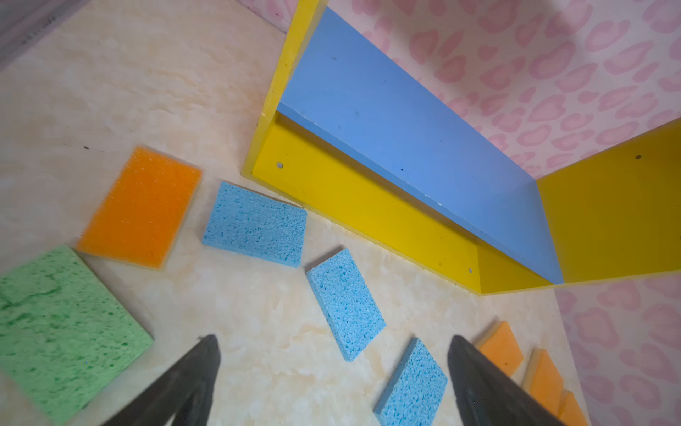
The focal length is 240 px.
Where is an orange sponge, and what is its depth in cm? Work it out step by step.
Pixel: (131, 231)
Edge pixels: (118, 260), (163, 154)
Size in pixels = sqrt((163 - 118)^2 + (260 - 154)^2) = 115 px
Physical size ≈ 11.4 cm
Distance from the camera = focal length * physical size / size in pixels = 240 * 11.4 / 115 = 23.8 cm
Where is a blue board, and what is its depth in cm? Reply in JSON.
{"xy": [353, 98], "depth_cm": 27.9}
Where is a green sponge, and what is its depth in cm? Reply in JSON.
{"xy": [72, 338], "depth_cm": 19.2}
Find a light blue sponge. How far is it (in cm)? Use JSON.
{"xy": [410, 400], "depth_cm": 32.2}
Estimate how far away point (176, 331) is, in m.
0.24
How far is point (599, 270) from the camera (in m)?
0.35
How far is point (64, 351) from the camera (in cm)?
18.7
